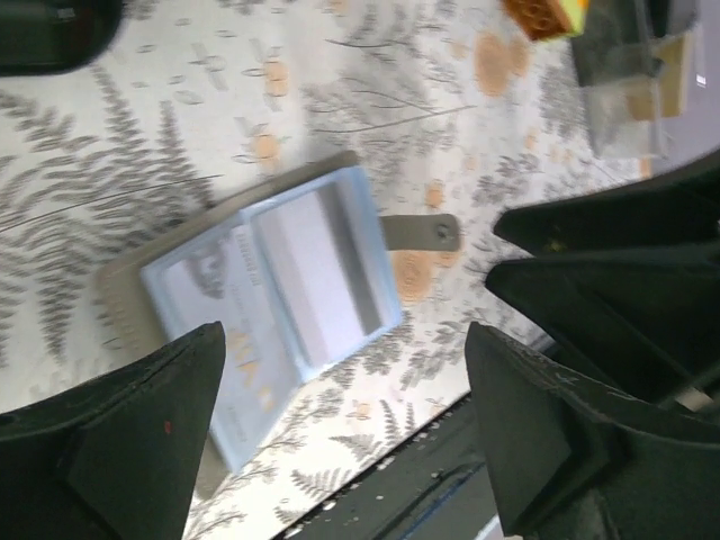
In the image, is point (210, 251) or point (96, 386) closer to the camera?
point (96, 386)

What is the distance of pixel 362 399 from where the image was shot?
0.289m

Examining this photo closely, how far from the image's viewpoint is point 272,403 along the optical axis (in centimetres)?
22.0

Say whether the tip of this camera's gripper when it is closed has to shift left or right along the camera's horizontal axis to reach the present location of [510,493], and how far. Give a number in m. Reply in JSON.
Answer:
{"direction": "right", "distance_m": 0.038}

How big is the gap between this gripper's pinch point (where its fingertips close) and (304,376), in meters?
0.103

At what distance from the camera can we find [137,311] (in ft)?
0.548

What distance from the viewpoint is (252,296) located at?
214 millimetres

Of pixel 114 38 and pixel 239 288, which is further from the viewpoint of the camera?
pixel 239 288

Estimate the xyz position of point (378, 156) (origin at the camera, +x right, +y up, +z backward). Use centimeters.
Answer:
(1.1, 6.6, -28.4)

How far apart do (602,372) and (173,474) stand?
0.160 metres

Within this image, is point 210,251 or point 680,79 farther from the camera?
point 680,79

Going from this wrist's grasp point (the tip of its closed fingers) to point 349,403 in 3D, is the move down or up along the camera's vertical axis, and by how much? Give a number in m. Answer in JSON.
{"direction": "down", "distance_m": 0.057}

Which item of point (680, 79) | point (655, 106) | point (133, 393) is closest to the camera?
point (133, 393)

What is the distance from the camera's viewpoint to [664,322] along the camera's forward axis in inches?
6.83

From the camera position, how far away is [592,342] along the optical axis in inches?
7.44

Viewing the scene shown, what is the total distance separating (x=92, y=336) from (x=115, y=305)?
0.023 meters

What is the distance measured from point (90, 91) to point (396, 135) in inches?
6.67

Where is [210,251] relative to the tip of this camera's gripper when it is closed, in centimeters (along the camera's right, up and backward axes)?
(-5.6, 2.8, -4.4)

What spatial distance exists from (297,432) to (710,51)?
64.8 cm

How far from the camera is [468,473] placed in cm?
37.3

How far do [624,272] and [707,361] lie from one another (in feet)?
0.136

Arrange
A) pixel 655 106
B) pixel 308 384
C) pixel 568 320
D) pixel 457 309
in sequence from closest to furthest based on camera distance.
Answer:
pixel 568 320, pixel 308 384, pixel 457 309, pixel 655 106

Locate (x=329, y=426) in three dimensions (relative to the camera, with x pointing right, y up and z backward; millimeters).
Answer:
(-18, -89, -272)

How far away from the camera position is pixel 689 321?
0.169 meters

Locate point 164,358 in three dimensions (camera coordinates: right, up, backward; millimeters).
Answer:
(-44, -20, -108)

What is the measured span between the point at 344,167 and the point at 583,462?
0.701 ft

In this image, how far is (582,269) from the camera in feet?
0.577
